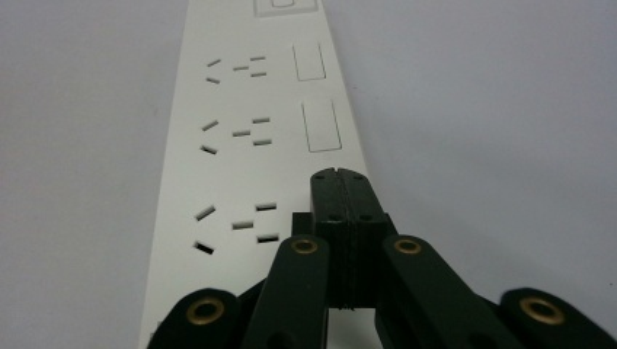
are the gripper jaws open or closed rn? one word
closed
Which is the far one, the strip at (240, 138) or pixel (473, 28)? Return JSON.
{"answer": "pixel (473, 28)"}
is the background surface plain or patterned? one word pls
plain
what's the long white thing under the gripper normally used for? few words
plugging in several electrical devices
